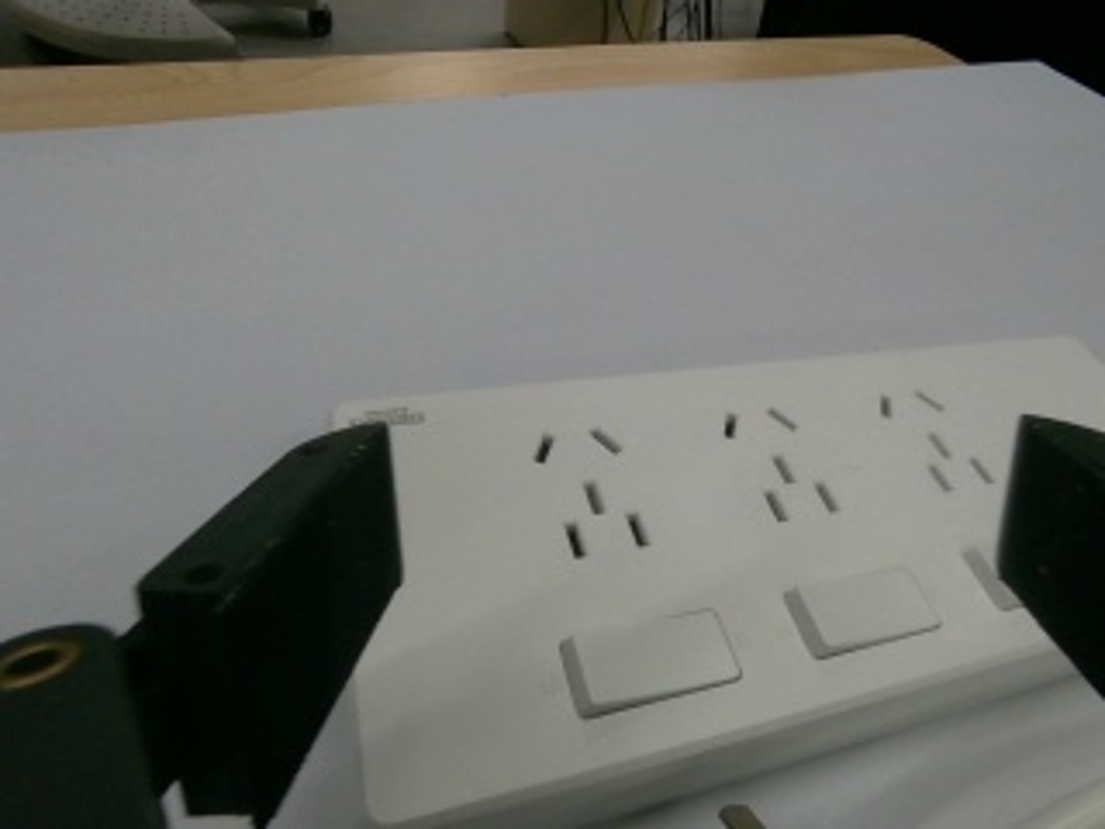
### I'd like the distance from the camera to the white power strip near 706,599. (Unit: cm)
About 13.9 centimeters from the camera.

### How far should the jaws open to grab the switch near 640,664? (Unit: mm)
13 millimeters wide.

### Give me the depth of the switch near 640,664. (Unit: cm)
It's about 12.7 centimeters away.

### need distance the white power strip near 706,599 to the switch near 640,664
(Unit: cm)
Somewhere around 2.0 centimeters.

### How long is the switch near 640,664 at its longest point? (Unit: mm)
Best guess, 30 millimeters.

